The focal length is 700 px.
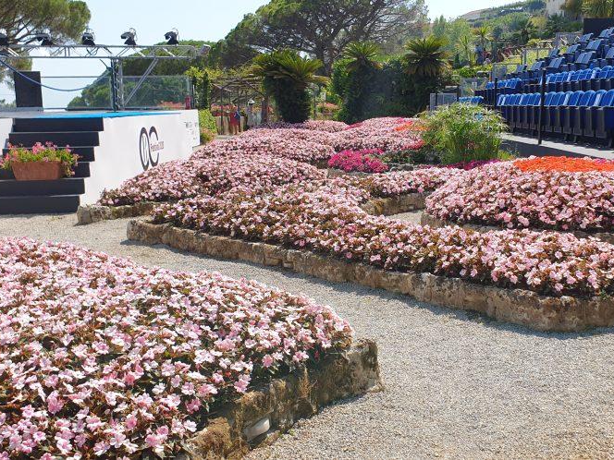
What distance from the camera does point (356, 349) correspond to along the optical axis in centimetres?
400

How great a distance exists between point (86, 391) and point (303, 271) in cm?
401

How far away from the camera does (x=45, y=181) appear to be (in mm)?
11807

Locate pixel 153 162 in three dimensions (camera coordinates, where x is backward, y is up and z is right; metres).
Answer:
(-16.30, 1.56, -3.49)

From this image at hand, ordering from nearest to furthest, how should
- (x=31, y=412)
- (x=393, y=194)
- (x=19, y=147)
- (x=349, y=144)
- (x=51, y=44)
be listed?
1. (x=31, y=412)
2. (x=393, y=194)
3. (x=19, y=147)
4. (x=349, y=144)
5. (x=51, y=44)

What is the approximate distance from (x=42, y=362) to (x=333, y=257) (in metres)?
3.80

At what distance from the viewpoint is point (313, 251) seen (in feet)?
22.6

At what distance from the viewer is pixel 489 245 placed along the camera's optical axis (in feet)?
19.0

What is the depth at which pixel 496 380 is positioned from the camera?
4.09m

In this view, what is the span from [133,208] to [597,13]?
5184 cm

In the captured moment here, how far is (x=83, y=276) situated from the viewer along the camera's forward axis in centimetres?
491

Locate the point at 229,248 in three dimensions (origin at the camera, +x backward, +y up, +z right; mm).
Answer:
(-7739, -198, -841)

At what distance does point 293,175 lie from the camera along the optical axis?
12736mm

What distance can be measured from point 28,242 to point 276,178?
21.0ft

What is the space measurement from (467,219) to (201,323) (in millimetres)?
4676

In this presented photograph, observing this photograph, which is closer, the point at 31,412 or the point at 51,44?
the point at 31,412

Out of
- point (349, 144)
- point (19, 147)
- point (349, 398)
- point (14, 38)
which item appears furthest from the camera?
point (14, 38)

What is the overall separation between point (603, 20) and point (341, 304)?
24869mm

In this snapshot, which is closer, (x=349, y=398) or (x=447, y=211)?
(x=349, y=398)

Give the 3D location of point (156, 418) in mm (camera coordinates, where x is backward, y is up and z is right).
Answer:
(-2963, -788, -624)

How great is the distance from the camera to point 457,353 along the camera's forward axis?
455 centimetres

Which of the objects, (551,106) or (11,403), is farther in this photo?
(551,106)

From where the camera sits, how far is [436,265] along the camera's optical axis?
5720mm
